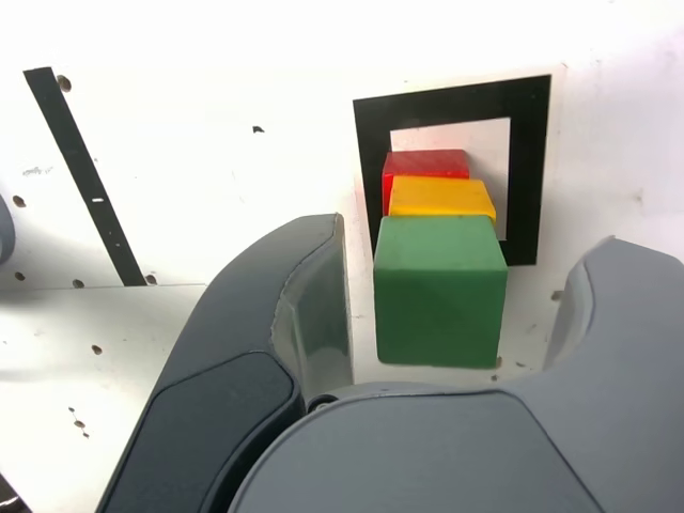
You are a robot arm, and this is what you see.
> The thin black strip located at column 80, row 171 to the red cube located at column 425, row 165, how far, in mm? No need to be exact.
about 220 mm
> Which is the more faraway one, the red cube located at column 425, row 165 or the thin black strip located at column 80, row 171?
the thin black strip
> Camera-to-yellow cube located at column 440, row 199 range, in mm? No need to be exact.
about 162 mm
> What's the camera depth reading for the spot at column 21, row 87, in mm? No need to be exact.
about 247 mm
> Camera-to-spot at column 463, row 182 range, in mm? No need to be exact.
about 184 mm
